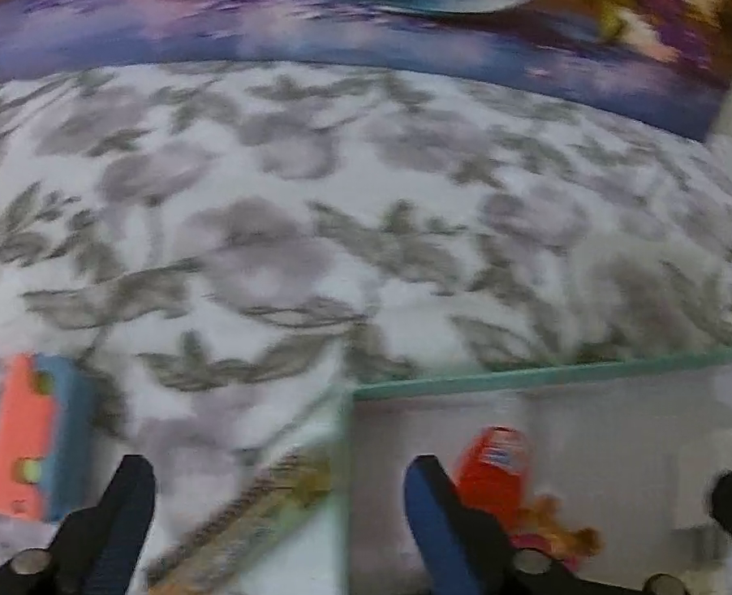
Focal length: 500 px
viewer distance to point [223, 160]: 26.1cm
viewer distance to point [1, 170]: 24.4cm
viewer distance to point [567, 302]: 24.8cm
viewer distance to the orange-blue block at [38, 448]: 15.7cm
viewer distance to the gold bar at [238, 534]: 15.9cm
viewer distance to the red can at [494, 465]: 17.0cm
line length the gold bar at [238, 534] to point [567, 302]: 19.3cm
